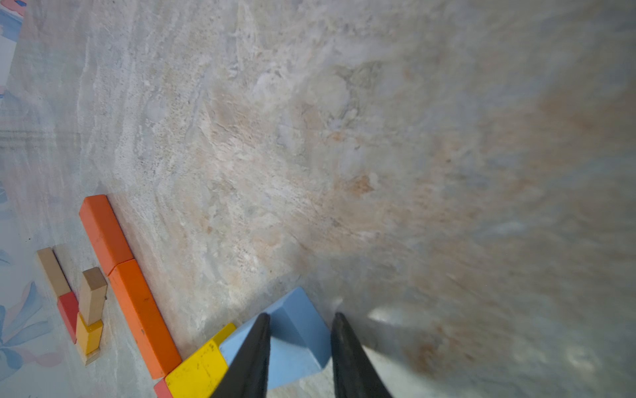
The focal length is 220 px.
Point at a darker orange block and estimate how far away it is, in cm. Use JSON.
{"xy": [153, 339], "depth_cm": 17.3}
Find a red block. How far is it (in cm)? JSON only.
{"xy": [67, 301], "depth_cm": 30.5}
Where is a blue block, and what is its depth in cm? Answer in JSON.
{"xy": [299, 343], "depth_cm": 9.2}
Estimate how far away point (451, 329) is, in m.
0.08
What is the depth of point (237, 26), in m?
0.10
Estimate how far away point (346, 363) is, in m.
0.07
